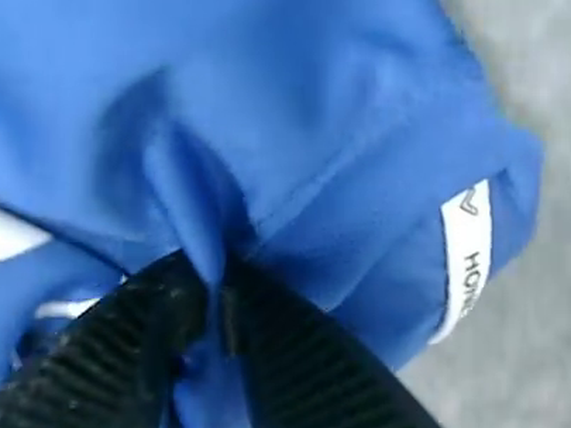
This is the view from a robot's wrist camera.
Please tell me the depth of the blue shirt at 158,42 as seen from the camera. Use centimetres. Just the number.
10.7

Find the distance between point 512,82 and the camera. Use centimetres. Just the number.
12.1

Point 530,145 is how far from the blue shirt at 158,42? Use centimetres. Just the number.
6.7

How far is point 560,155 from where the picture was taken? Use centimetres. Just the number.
12.9

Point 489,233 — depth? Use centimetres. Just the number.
12.2

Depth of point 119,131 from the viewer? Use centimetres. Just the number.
11.4

